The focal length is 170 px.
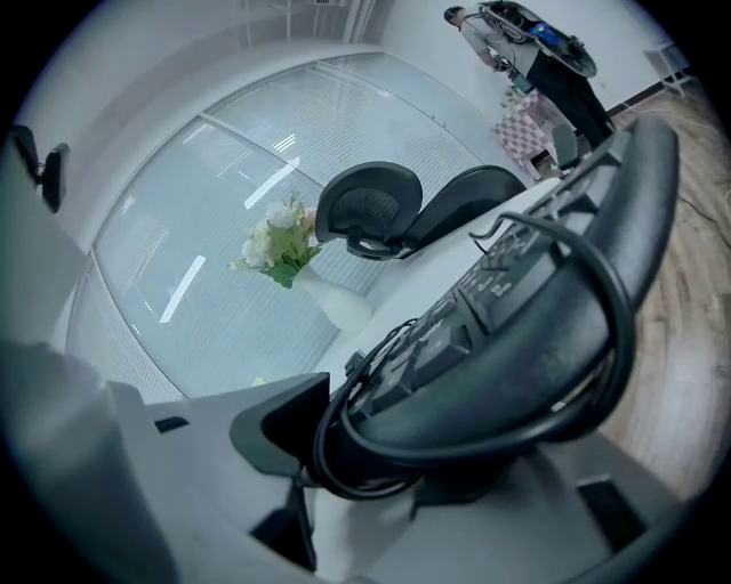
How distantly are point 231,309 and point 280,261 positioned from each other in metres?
0.421

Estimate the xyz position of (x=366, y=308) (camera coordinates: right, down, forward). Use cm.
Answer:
(-0.7, 3.6, 40.8)

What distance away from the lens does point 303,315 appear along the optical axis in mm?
616

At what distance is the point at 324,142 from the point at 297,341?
948mm

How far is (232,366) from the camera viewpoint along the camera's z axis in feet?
1.715

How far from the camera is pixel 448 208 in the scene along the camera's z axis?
0.792 feet

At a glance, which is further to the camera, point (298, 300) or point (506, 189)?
point (298, 300)

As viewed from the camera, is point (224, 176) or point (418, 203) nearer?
point (418, 203)

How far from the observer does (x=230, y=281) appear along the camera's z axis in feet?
1.807

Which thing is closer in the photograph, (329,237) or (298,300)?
(329,237)

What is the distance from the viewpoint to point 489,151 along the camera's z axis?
3.337ft

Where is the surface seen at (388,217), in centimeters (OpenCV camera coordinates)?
(3.9, -14.9, 32.0)

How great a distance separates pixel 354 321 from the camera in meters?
0.394

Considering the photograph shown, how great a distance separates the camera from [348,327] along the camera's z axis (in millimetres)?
401

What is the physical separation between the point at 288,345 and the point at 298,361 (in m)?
0.071

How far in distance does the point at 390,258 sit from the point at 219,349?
0.690 m

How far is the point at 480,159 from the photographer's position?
3.179ft

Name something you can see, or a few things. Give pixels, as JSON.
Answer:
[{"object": "keyboard", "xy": [537, 331]}]
